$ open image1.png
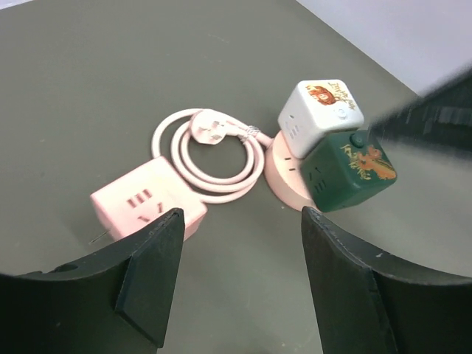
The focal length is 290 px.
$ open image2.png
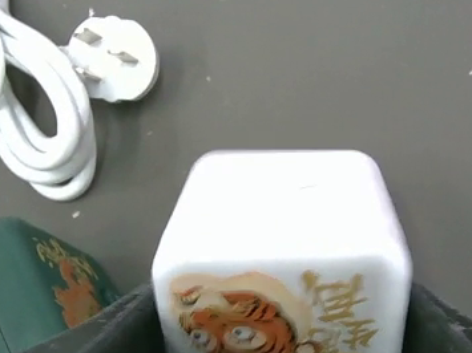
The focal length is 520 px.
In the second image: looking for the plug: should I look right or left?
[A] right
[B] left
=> [B]
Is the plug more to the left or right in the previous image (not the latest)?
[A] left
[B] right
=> [B]
